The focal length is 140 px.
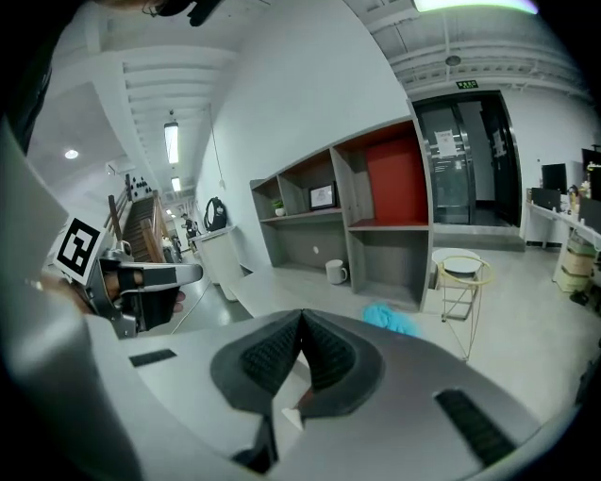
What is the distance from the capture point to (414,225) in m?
0.314

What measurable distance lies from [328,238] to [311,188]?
26.5 centimetres

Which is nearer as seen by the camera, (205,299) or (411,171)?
(411,171)

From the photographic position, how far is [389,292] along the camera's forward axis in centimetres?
48.1

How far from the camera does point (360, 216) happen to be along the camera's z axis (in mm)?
529

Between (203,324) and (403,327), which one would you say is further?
(203,324)

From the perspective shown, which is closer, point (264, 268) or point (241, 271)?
point (264, 268)

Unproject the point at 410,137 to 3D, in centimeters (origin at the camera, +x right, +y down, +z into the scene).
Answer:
(32.1, -30.4, 29.2)

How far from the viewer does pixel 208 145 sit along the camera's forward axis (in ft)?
5.658

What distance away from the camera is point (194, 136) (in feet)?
6.460

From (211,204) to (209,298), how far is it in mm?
1385

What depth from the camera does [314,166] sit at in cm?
60.7

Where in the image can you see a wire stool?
[459,273]

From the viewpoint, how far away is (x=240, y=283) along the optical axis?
847mm

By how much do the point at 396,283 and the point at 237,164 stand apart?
1.517 meters

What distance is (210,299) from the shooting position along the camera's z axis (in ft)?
5.035

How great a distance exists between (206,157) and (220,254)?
1.870 m

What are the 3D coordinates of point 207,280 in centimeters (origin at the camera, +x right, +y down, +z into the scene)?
(-159.8, 68.4, 214.0)
